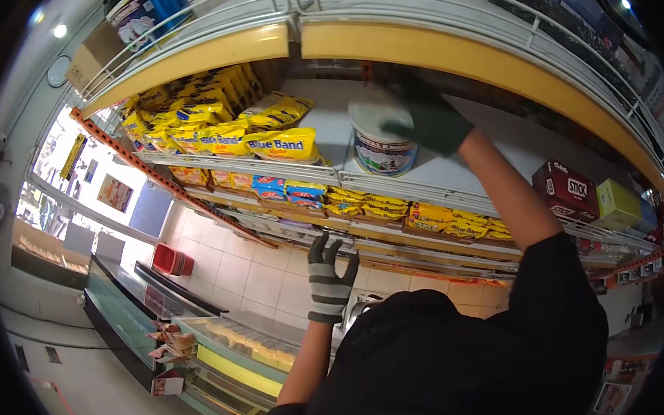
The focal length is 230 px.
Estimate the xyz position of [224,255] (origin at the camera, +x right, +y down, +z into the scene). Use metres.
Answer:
(-1.203, 0.534, 2.342)

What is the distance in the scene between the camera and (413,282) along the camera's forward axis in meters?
1.96

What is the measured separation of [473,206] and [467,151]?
0.21m

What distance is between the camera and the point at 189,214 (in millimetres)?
2639

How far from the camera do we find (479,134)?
11.83 inches

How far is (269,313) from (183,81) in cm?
204.7

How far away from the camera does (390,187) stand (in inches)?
19.69

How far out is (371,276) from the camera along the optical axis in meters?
2.01

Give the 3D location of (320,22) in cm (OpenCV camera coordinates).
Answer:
(-1.2, -18.0, 17.1)

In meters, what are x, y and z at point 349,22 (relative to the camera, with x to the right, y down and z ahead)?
(0.015, -0.174, 0.165)

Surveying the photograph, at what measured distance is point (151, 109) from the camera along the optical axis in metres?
0.61

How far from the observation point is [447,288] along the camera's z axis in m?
1.87

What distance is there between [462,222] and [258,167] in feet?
2.03

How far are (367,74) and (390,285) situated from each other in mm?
1809

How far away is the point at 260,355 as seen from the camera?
4.041 ft

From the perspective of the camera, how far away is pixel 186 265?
220.5 cm
